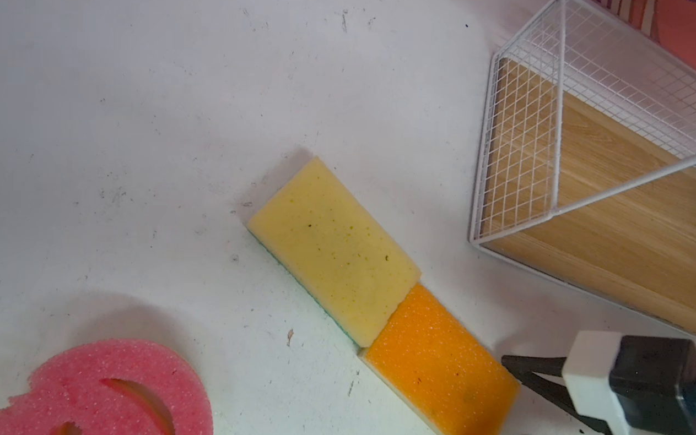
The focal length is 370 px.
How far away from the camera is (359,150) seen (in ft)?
1.025

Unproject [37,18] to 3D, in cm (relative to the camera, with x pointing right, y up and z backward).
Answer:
(-20.7, 12.3, -24.5)

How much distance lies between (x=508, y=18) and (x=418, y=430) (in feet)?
1.324

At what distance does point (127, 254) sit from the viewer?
0.738ft

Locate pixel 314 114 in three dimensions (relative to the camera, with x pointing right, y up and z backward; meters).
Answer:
(-0.028, 0.077, -0.306)

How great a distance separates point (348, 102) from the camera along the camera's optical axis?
0.321m

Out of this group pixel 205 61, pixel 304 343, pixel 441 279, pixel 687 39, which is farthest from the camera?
pixel 687 39

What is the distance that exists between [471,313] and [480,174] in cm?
11.9

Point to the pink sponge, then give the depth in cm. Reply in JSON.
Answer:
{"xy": [84, 395], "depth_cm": 16.8}

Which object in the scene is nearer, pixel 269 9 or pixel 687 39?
pixel 269 9

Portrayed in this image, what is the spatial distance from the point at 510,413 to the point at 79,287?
32.7 cm

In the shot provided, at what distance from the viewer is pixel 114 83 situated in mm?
252

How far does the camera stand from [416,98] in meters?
0.350

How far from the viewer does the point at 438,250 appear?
1.033 ft

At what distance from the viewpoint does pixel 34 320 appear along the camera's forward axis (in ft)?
0.648

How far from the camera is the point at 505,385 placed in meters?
0.285

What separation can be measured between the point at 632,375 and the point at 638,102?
1.378 feet
